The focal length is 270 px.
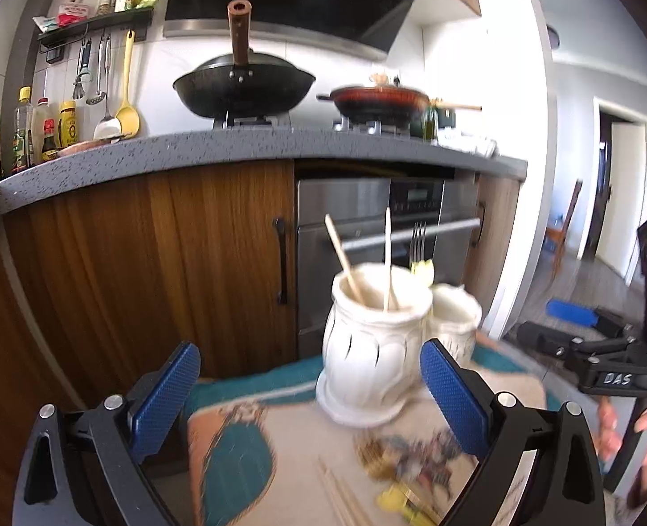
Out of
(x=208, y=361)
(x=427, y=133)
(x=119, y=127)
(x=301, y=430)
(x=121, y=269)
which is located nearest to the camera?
(x=301, y=430)

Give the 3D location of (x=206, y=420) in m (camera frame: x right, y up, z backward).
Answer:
(-0.125, -0.170, -0.242)

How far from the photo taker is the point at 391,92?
652 mm

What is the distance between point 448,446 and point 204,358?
15.90 inches

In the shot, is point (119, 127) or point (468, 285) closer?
point (119, 127)

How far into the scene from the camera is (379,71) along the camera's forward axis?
39.45 inches

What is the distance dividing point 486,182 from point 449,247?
268mm

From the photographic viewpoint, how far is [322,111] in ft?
3.115

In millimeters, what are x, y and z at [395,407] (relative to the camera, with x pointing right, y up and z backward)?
(78, -151, -253)

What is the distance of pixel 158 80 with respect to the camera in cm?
60.8

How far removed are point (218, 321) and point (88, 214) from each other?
266 mm

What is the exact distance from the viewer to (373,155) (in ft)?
1.417

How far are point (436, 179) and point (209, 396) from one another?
642mm

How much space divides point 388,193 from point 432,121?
2.323ft

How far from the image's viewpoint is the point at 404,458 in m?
0.213

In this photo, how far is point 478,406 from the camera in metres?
0.065

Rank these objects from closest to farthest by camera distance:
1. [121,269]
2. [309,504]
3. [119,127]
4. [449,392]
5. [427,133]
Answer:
[449,392], [309,504], [121,269], [119,127], [427,133]

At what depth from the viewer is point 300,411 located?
0.268 meters

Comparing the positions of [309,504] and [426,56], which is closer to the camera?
[309,504]

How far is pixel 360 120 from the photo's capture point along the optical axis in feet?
2.535

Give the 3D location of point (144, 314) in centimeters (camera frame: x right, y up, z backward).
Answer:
(-27.0, -7.7, -34.6)

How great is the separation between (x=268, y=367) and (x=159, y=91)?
863 mm

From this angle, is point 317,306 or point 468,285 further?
point 468,285
